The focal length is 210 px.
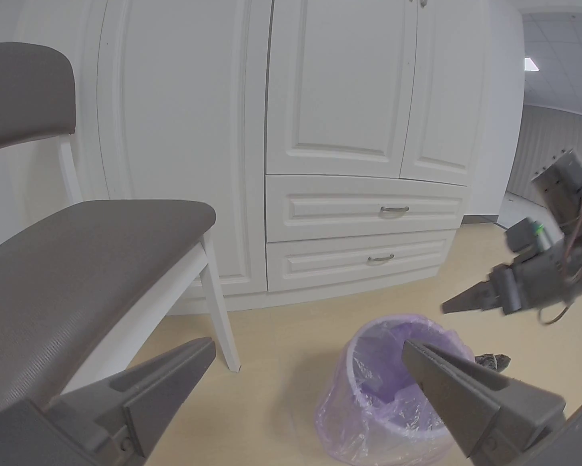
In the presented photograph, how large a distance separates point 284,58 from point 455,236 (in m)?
1.588

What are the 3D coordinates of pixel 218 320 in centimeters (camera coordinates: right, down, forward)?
(-14.7, 17.2, 38.4)

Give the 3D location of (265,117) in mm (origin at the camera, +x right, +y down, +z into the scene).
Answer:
(-60, -262, 438)

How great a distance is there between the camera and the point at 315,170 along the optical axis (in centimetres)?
51.5

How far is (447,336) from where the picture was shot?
31.0cm

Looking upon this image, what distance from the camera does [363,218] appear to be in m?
0.605

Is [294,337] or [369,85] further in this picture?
[294,337]

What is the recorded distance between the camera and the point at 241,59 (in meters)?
0.369

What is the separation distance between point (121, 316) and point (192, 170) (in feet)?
1.277

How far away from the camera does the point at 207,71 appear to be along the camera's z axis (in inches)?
14.44

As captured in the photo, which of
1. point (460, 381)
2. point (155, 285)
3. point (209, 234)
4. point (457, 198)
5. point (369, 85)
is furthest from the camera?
point (457, 198)

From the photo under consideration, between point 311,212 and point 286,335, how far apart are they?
378 mm

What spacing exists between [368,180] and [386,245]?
25.3 centimetres

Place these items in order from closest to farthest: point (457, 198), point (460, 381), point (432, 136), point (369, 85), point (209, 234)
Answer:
point (460, 381)
point (209, 234)
point (369, 85)
point (432, 136)
point (457, 198)

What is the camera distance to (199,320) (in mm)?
625

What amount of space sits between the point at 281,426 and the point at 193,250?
423 millimetres

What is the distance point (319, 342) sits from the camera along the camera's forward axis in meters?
0.571

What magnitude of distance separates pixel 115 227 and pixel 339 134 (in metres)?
0.498

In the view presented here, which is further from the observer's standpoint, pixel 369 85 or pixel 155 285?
pixel 369 85

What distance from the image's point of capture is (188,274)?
27.3cm

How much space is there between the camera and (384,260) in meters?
0.702

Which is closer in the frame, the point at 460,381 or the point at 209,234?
the point at 460,381

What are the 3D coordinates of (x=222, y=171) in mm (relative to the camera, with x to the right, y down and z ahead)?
(-161, -145, 471)
